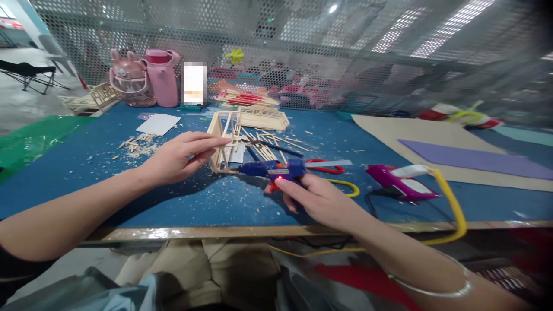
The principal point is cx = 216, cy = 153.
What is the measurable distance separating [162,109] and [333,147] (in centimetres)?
57.6

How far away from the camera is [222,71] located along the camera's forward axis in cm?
59.0

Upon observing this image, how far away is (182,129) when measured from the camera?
15.89 inches

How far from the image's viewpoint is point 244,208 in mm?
227

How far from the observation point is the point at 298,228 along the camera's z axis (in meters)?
0.213

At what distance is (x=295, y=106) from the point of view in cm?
59.8

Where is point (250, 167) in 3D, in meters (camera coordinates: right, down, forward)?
(0.055, 0.031, 0.223)

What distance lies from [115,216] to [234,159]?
0.799ft

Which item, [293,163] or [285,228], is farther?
[285,228]

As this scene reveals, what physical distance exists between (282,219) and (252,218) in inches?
1.96

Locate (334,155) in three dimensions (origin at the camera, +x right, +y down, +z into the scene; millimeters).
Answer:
(318, 9, 372)

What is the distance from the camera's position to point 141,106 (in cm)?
51.2

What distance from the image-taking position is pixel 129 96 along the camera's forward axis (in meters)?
0.474

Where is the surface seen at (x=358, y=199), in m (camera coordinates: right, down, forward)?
(0.273, 0.119, 0.265)

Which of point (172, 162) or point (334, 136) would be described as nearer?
point (172, 162)

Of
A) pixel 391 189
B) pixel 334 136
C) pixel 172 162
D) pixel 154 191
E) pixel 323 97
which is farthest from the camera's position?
pixel 323 97

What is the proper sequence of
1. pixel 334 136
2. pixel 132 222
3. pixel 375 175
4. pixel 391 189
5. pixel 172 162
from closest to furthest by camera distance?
pixel 172 162 → pixel 132 222 → pixel 391 189 → pixel 375 175 → pixel 334 136

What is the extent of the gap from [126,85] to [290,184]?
0.558m

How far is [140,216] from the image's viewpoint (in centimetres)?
20.4

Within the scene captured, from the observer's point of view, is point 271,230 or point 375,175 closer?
point 271,230

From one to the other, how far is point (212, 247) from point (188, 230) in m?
0.182

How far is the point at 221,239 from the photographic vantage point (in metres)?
0.310

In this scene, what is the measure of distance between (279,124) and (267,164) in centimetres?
31.7
